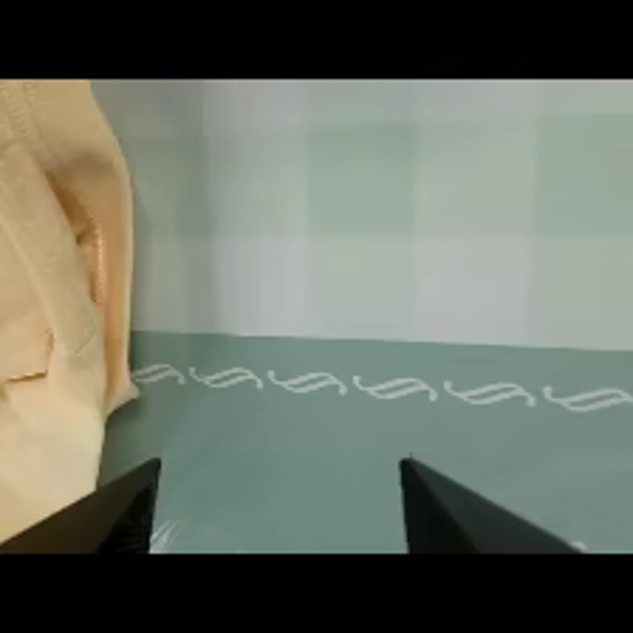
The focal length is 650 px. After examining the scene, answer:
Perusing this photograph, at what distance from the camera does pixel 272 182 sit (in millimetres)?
250

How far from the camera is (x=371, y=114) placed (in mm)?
233

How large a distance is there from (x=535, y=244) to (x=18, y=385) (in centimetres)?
22.8

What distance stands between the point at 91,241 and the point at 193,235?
0.045 m

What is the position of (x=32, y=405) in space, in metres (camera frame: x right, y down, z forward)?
(-0.111, 0.025, 0.297)

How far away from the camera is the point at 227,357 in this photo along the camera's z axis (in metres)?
0.275

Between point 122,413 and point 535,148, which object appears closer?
point 535,148

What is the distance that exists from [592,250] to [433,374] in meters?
0.071

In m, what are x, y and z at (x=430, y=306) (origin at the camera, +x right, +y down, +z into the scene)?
(0.059, -0.017, 0.245)

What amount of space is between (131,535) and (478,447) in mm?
147

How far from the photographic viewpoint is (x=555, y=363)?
0.784 ft

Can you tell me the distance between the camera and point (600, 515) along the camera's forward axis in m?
0.250

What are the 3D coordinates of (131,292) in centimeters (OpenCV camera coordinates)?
(-6.2, -2.5, 27.8)

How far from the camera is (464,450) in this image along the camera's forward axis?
0.257m

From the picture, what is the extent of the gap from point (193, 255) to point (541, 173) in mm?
135

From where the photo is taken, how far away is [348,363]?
0.856ft

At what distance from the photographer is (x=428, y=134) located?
23.0 cm

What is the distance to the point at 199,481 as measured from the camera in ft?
0.963

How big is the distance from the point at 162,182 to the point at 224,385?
88mm
